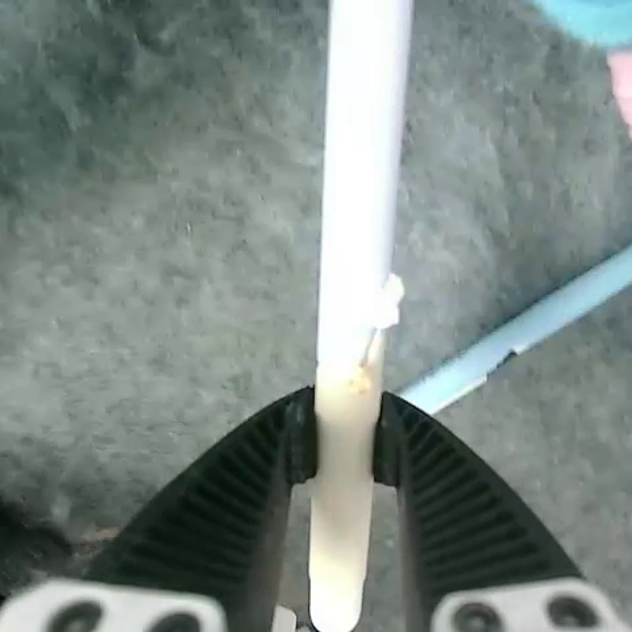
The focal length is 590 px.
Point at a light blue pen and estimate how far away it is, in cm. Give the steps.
Position in the image: (466, 371)
Opposite edges: (525, 311), (543, 338)
Apparent size = sqrt((543 - 525)^2 + (338 - 311)^2) = 32 px
True size: about 1.2 cm
Distance from the camera = focal length * true size / apparent size = 590 * 1.2 / 32 = 22.1 cm
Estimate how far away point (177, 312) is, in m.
0.202
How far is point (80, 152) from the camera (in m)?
0.183
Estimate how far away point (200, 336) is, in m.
0.205
